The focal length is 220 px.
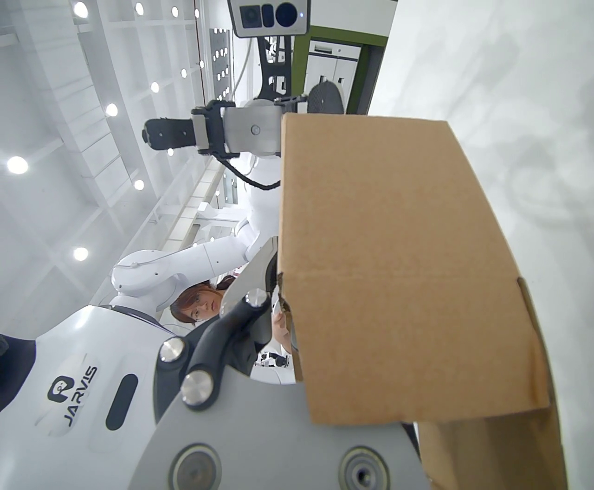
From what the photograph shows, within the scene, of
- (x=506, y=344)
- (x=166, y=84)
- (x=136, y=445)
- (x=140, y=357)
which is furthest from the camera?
(x=166, y=84)

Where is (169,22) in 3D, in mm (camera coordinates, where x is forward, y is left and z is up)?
(4477, 2738, 4557)

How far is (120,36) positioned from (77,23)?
700mm

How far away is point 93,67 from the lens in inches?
138.84

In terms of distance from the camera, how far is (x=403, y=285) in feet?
0.210

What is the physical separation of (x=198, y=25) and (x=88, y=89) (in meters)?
3.343

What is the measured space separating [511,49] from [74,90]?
526.5 cm

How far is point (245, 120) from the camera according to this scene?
0.195 metres

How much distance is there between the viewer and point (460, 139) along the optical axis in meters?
0.229

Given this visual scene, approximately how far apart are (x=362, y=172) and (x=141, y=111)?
570.5cm

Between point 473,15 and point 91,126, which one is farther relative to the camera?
point 91,126

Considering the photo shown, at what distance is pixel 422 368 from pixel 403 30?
1.559 feet

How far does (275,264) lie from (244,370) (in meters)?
0.046

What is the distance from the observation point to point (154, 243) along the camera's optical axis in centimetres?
489.0

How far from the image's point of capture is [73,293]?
3.444m

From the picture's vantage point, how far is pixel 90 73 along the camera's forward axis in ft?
11.586

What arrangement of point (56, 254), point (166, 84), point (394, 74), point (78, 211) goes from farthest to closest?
point (166, 84)
point (78, 211)
point (56, 254)
point (394, 74)

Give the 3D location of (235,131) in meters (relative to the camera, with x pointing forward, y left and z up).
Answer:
(0.197, 0.053, 0.089)

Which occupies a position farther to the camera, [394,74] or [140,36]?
[140,36]

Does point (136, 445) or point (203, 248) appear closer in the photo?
point (136, 445)

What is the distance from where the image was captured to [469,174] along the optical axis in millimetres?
88

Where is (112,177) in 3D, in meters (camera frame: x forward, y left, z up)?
(4.006, 3.439, 0.990)

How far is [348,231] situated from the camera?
73mm
